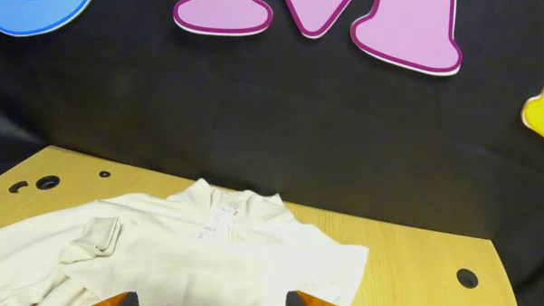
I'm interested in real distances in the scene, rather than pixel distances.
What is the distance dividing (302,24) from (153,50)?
20.0cm

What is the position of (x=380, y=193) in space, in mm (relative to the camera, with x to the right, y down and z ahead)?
(199, 78, 496)

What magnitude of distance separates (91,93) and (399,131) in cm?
49.9

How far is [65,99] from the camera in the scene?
17.14 inches

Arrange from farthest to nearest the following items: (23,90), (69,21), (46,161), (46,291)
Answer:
(46,161) → (23,90) → (69,21) → (46,291)

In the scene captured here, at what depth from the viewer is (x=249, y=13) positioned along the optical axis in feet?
0.993

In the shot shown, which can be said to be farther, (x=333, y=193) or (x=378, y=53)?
(x=333, y=193)

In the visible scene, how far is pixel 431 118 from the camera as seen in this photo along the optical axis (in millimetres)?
368

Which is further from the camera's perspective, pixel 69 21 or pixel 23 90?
pixel 23 90

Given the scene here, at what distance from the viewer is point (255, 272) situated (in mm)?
364

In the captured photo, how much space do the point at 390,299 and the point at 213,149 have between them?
16.07 inches

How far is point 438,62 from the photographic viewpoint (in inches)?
12.27

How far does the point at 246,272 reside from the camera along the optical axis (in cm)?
36.5

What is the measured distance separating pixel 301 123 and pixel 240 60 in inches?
5.23

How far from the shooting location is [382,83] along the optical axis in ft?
1.139

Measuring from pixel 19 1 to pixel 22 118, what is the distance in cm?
35.0

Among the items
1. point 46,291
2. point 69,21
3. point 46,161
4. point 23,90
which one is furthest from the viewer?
point 46,161

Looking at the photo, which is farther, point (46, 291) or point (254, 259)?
point (254, 259)

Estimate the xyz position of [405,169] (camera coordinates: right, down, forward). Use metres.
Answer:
(0.221, 0.027, 0.444)

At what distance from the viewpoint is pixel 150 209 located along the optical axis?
0.459 m

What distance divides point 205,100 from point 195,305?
0.318 meters

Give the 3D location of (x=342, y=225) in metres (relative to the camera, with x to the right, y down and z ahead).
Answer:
(0.139, 0.153, 0.528)

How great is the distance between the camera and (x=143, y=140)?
1.656ft
